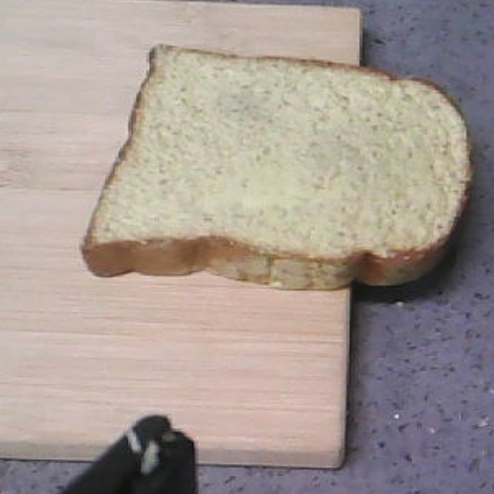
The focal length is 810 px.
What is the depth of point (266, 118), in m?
0.340
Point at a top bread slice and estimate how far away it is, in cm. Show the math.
Location: (278, 171)
Endpoints: (119, 159), (467, 194)
Span in pixels = √((467 - 119)² + (194 - 159)²) = 350 px
Actual span ≈ 13.9 cm
Depth = focal length × actual span / span in pixels = 810 × 13.9 / 350 = 32.2 cm
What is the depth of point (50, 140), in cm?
35.3
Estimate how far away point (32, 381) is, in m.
0.283
